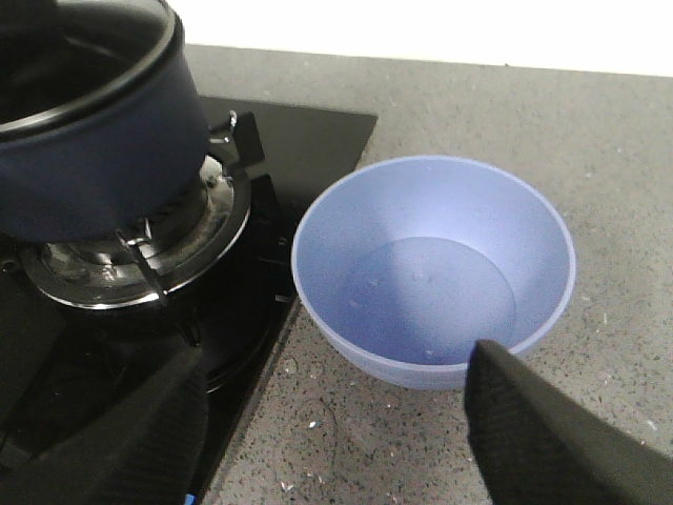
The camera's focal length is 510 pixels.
Q1. Along the direction of approach, how far does the light blue bowl at (426, 255) lie ahead of the tips?
A1. 22.2cm

Q2. Is the gripper pointing at the light blue bowl at (426, 255) tightly enough, meaning within 4cm?
A2. no

